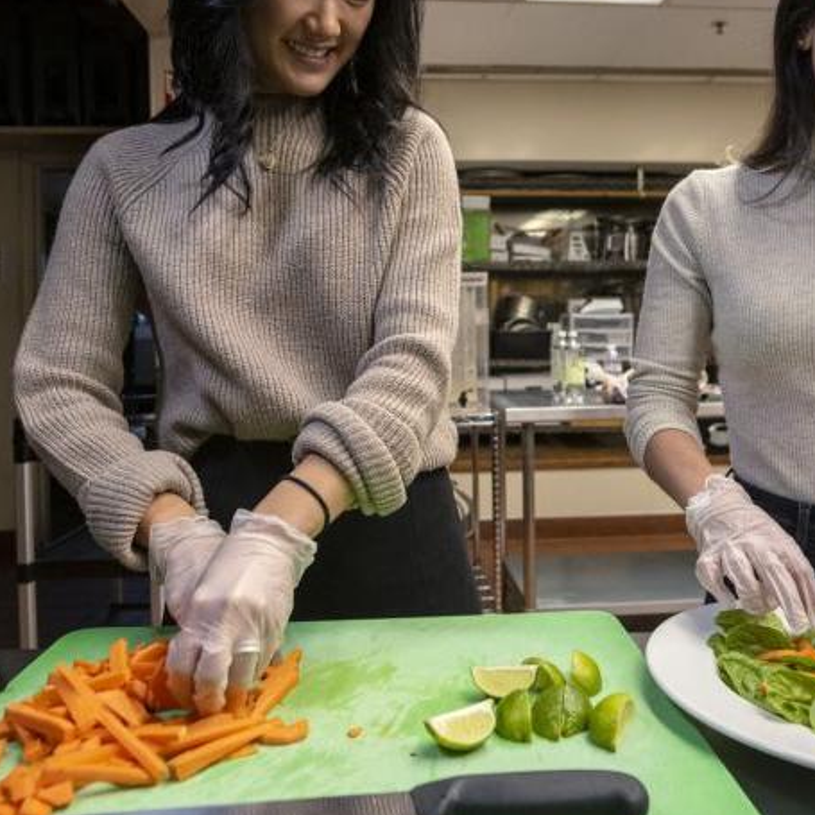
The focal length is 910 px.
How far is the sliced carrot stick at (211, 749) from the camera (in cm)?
70.7
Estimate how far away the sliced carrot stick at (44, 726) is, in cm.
72.6
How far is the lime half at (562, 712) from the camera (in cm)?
74.8
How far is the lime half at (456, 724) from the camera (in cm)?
73.1
